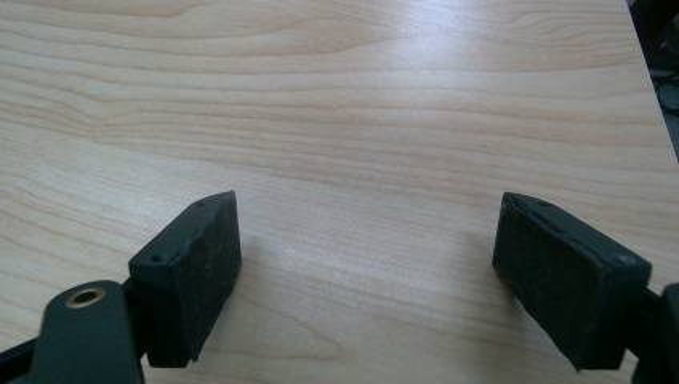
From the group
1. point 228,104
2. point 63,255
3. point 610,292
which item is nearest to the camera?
point 610,292

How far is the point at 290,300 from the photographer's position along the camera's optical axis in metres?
0.098

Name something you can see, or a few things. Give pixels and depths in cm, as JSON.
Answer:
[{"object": "bare pale wooden counter", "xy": [361, 103], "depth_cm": 13.4}]

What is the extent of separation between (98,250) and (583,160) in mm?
162

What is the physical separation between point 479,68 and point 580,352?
0.115 m

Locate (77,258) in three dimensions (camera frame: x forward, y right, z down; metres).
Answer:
(0.104, -0.078, 0.020)

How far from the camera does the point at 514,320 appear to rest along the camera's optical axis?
0.095 m

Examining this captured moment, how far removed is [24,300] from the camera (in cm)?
9.8

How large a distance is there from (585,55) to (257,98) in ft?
0.457

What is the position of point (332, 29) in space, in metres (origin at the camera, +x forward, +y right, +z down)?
(0.156, -0.003, -0.073)

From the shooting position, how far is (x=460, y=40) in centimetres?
15.2

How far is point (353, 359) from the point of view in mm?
90

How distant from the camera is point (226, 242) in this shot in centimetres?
8.2

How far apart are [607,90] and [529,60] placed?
0.105 ft

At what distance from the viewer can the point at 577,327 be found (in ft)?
0.209

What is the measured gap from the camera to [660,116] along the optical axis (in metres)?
0.131

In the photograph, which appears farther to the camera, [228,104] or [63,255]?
[228,104]

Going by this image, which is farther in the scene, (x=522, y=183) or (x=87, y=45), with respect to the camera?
(x=87, y=45)
